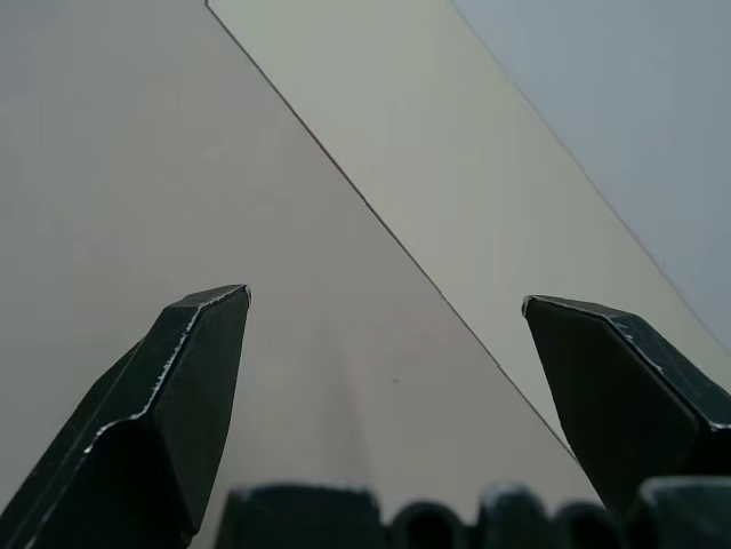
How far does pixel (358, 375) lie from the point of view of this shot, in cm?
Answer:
~19.1 cm
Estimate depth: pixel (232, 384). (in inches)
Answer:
~3.5 in
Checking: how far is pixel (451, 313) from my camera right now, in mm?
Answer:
~250 mm
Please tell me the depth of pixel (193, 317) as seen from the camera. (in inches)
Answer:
~2.8 in
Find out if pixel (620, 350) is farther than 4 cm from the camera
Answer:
yes
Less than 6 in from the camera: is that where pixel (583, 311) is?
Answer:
yes
